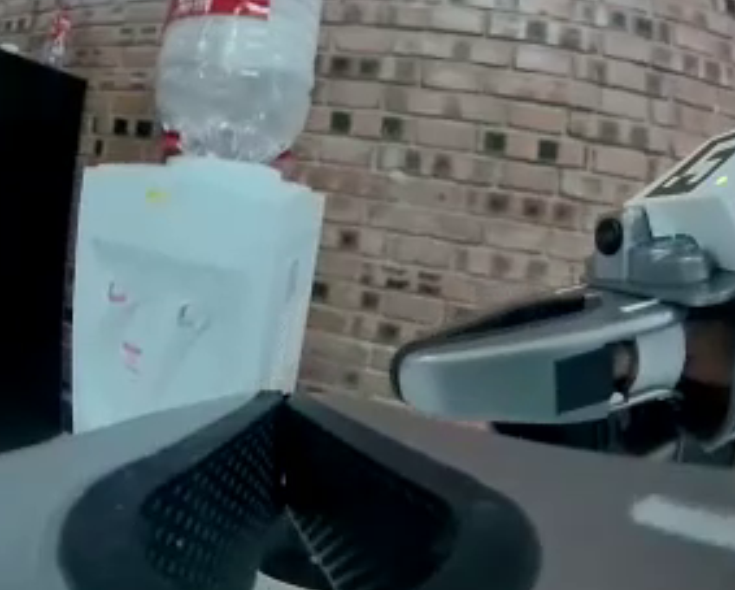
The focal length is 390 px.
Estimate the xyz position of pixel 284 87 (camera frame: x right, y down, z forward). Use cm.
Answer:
(-10.9, -29.1, 48.9)

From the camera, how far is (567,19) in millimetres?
654

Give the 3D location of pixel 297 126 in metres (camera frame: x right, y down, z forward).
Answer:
(-0.103, -0.260, 0.560)

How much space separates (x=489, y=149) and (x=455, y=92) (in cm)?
13.0

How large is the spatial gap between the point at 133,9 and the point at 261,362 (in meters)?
0.898

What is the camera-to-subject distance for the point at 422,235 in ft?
2.573

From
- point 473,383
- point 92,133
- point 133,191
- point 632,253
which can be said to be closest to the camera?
point 473,383

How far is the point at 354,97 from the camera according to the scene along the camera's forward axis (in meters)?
0.717

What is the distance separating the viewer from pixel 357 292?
0.822 meters

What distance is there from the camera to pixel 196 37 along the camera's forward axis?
398 mm

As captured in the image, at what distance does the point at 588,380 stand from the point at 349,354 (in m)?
0.746

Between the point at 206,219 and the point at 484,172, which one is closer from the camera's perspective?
the point at 206,219

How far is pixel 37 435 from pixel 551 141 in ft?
4.822

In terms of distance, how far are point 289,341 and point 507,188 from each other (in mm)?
503

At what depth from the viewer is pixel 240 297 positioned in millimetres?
440

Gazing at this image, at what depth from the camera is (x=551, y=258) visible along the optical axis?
30.85 inches

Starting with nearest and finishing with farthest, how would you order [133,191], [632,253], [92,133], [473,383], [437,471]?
[437,471] < [473,383] < [632,253] < [133,191] < [92,133]

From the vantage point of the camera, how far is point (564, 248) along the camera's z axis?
30.60 inches

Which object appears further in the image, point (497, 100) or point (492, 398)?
point (497, 100)

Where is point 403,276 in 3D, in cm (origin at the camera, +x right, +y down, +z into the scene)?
(7.4, -3.6, 80.9)

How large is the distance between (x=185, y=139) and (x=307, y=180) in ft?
1.077

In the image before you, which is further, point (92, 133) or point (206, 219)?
point (92, 133)

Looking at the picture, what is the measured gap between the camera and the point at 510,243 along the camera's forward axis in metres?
0.780
